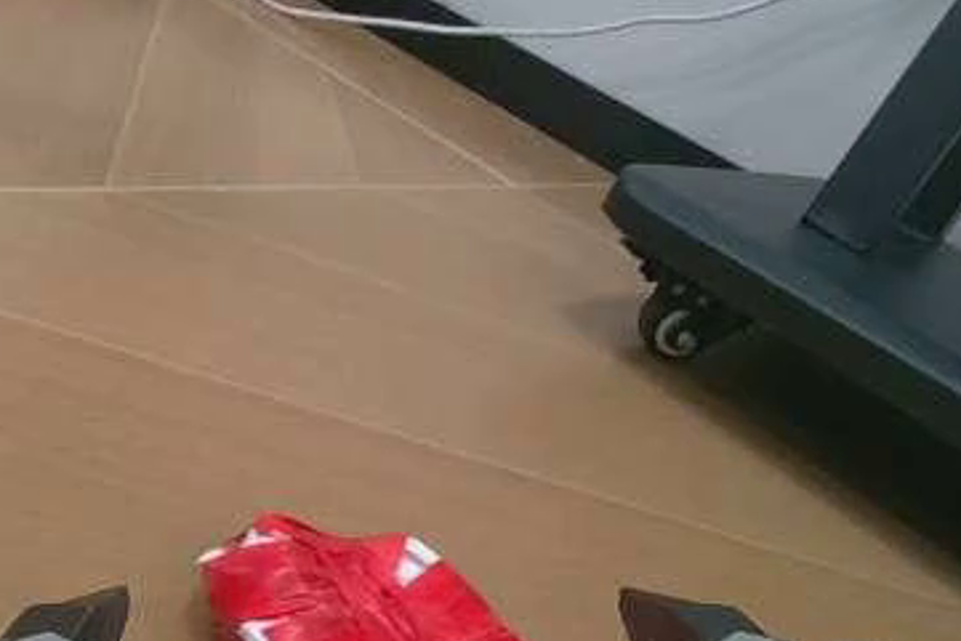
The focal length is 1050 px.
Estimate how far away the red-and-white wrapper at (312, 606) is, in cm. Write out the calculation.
True size ≈ 6.6 cm
Edge pixels: (208, 606), (491, 606)
Size in the image = 491 - 208 = 283 px
Depth = focal length · true size / size in the image = 1050 · 6.6 / 283 = 24.5 cm
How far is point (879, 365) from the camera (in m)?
0.451
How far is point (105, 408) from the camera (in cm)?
31.8
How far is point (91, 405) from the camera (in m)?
0.316
